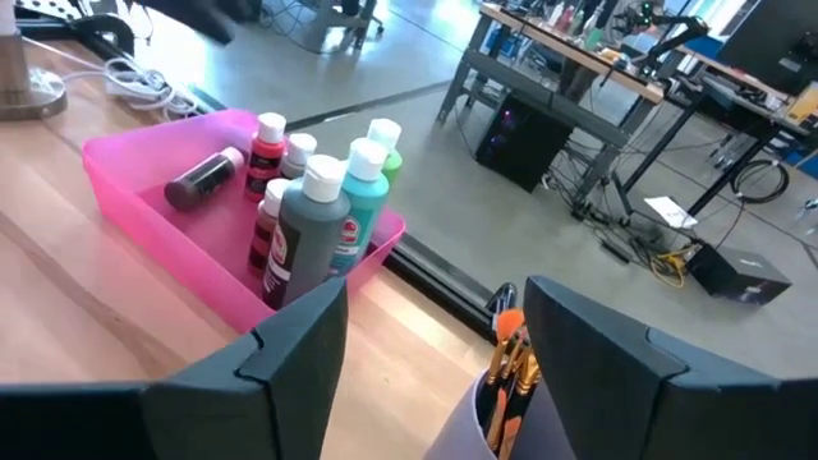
Suppose someone pokes the pink tray at [152, 219] so it slides left in the picture; does it go toward the centre or away from the centre of the frame?
[1] away from the centre
[2] toward the centre
Answer:
[1]
To set a cup down as far from the pink tray at [152, 219] as possible, which side of the image should it go on, left or right?
[1] left
[2] right
Answer:
[2]
